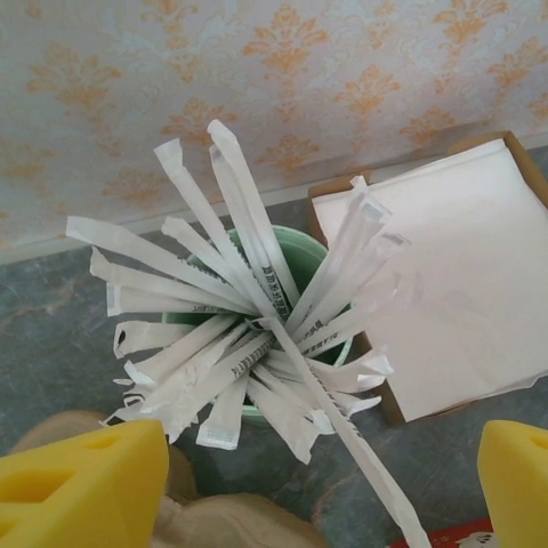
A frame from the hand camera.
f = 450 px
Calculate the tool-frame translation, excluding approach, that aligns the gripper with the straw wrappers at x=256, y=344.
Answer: Left: 1.6 inches, down: 3.4 inches.
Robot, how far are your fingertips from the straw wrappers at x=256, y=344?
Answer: 7.3 inches.
